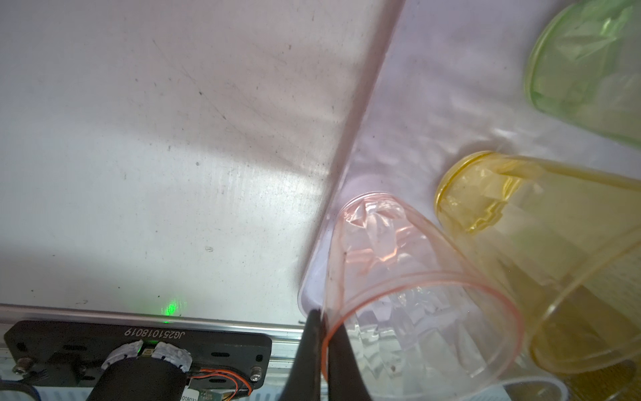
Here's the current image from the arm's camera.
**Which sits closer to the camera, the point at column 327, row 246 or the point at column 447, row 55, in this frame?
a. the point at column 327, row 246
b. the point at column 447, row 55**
b. the point at column 447, row 55

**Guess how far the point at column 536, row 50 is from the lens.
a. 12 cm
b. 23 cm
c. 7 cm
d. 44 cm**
a. 12 cm

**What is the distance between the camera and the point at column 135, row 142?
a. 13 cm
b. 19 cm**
a. 13 cm

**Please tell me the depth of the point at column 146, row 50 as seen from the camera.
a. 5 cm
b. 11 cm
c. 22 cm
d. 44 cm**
b. 11 cm

